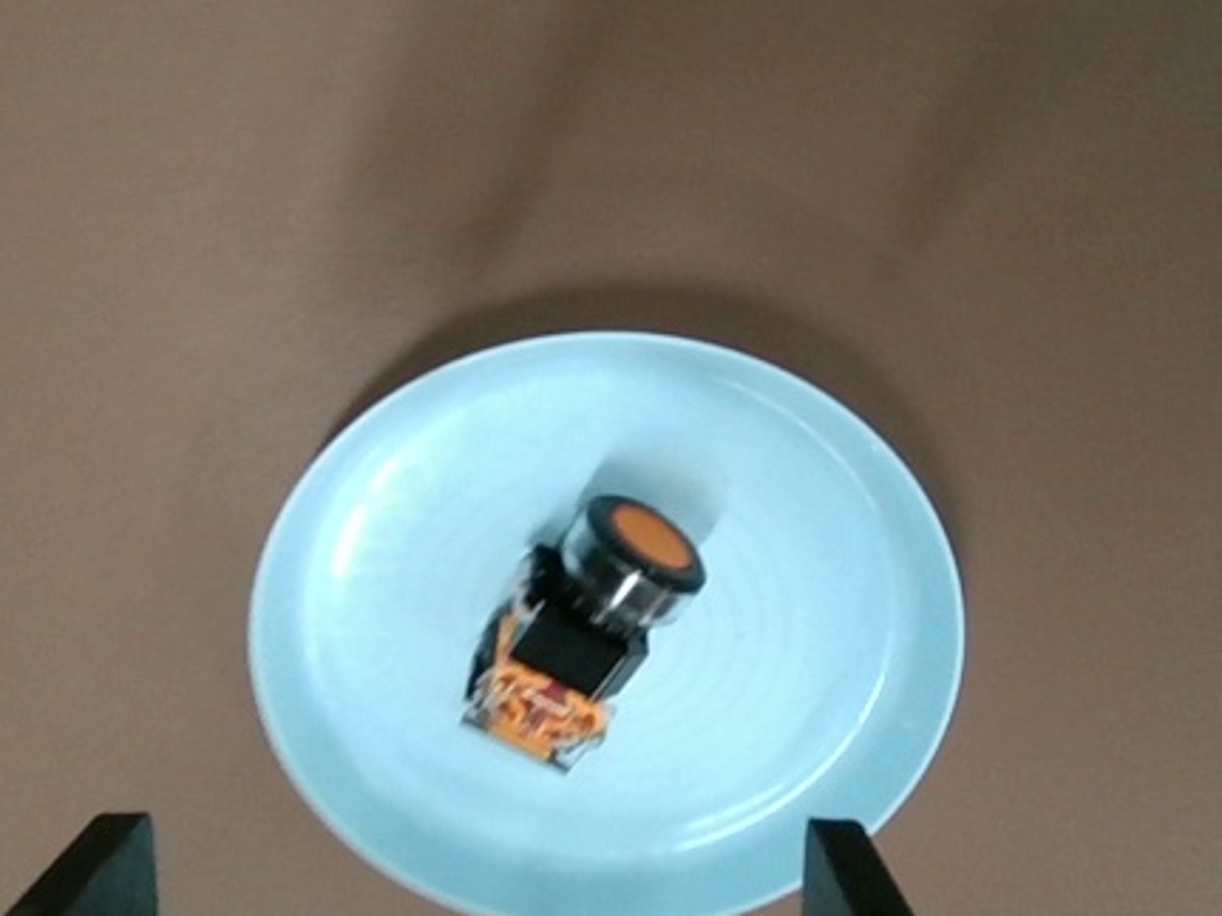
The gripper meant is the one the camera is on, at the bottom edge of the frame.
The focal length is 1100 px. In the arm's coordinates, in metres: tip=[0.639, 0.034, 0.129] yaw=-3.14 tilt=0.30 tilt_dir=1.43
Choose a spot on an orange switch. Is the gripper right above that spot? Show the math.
Orange switch: pixel (588, 636)
Spot straight below the gripper: (530, 515)
Gap right in the image ≈ 0.015 m
Gap up in the image ≈ -0.021 m
Image right, in the arm's axes = (cos(yaw), sin(yaw)) = (cos(-3.14), sin(-3.14)) = (-1.000, -0.002)
Image up, in the arm's axes = (-sin(yaw), cos(yaw)) = (0.002, -1.000)
Move = gap right · image right + gap up · image up = 0.015 · (-1.000, -0.002) + (-0.021) · (0.002, -1.000) = (-0.015, 0.021) m
Goal = tip + move = (0.639, 0.034) + (-0.015, 0.021) = (0.624, 0.055) m
Length of the move = √((-0.015)² + 0.021²) = 0.026 m
Lined up (within 0.02 m)? 0.026 ≥ 0.02, so no
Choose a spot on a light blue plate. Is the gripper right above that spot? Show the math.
Light blue plate: pixel (826, 707)
Spot straight below the gripper: (530, 515)
Gap right in the image ≈ 0.081 m
Gap up in the image ≈ -0.061 m
Image right, in the arm's axes = (cos(yaw), sin(yaw)) = (cos(-3.14), sin(-3.14)) = (-1.000, -0.002)
Image up, in the arm's axes = (-sin(yaw), cos(yaw)) = (0.002, -1.000)
Move = gap right · image right + gap up · image up = 0.081 · (-1.000, -0.002) + (-0.061) · (0.002, -1.000) = (-0.081, 0.061) m
Goal = tip + move = (0.639, 0.034) + (-0.081, 0.061) = (0.558, 0.095) m
Length of the move = √((-0.081)² + 0.061²) = 0.101 m
Lined up (within 0.02 m)? 0.101 ≥ 0.02, so no
